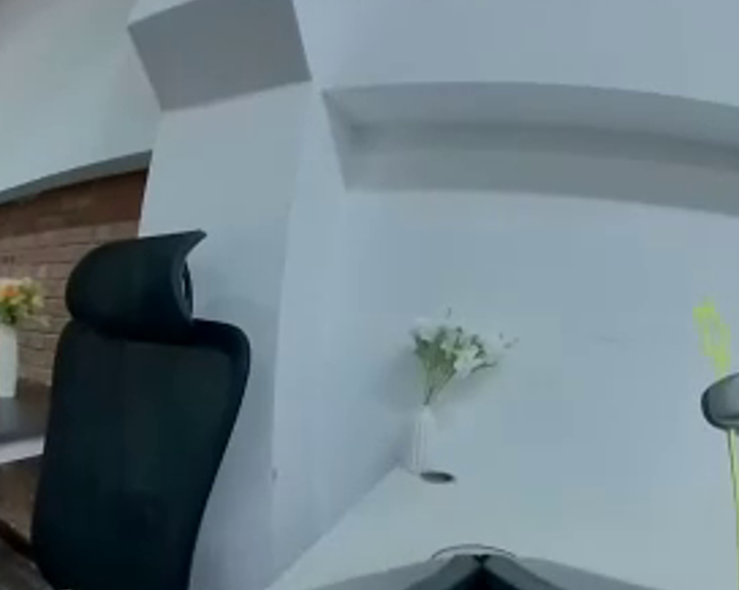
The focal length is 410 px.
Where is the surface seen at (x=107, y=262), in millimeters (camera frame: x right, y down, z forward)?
(-453, -64, 692)

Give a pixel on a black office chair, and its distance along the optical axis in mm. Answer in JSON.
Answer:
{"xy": [142, 452], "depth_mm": 567}

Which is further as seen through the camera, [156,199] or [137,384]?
[156,199]

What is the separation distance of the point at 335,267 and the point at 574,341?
0.52m

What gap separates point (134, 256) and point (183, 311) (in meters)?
0.16

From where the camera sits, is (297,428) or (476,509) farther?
(297,428)

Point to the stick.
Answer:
(734, 490)

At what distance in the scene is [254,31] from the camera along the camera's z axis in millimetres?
741

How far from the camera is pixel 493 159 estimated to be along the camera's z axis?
2.697 feet

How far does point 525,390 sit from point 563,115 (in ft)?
1.82

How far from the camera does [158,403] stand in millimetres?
586

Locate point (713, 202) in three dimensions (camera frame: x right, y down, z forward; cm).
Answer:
(67.7, -21.5, 64.5)

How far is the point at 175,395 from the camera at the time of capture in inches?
22.77

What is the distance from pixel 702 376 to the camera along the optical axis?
0.61 m

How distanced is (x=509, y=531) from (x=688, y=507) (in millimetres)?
377

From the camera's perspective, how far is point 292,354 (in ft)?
2.49

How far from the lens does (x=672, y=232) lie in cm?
67.0

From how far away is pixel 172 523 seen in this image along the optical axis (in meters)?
0.51

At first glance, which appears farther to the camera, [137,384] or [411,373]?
[411,373]
